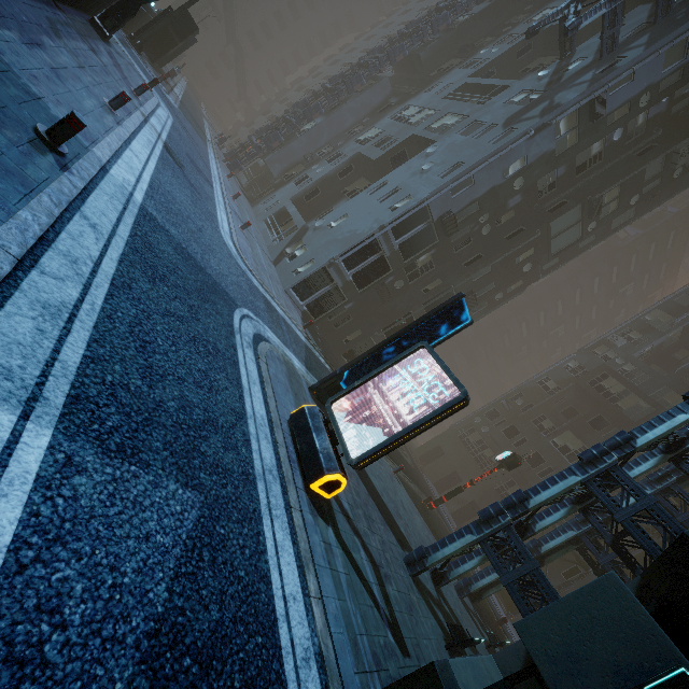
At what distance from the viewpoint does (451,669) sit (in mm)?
4617

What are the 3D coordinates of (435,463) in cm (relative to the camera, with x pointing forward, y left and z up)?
(3397, -897, -1173)

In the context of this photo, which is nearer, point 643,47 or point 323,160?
point 643,47

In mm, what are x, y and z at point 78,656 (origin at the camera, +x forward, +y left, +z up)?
(2074, 1604, -1877)

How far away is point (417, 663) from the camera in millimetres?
6262

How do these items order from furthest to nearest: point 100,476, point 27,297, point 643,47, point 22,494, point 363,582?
point 643,47
point 363,582
point 27,297
point 100,476
point 22,494

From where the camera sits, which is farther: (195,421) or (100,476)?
(195,421)

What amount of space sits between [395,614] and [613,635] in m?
3.78

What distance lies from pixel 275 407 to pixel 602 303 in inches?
2534

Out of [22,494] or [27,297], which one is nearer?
[22,494]

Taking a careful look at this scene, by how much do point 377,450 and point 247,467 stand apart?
2.36 metres

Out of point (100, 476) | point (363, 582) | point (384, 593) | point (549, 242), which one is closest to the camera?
point (100, 476)

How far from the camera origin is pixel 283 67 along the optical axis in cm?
6638

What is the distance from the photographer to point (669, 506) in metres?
12.1

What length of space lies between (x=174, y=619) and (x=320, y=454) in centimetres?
381

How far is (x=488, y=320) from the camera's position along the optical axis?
5078cm

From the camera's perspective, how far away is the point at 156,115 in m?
14.2

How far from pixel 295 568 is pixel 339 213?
18822 mm

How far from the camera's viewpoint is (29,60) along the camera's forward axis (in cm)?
621

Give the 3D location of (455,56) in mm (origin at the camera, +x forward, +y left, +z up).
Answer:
(27875, -9016, 23302)

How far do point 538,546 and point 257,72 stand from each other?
81.0m

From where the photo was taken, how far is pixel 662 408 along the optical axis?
1070 inches

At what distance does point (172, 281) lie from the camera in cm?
633
